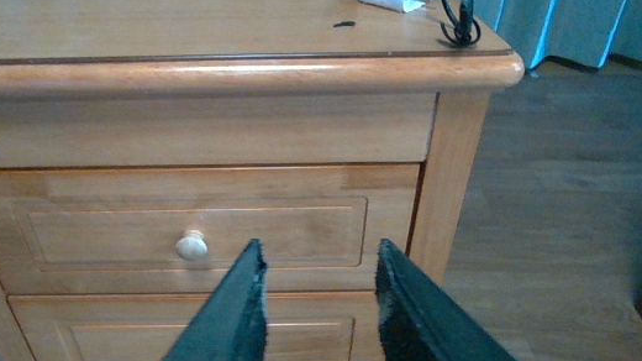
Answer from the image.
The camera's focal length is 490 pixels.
Is the small round knob located at (x=193, y=245) more than 0.01 m in width?
Yes.
What's the z-distance of the small round knob located at (x=193, y=245) from the camera?
0.402 m.
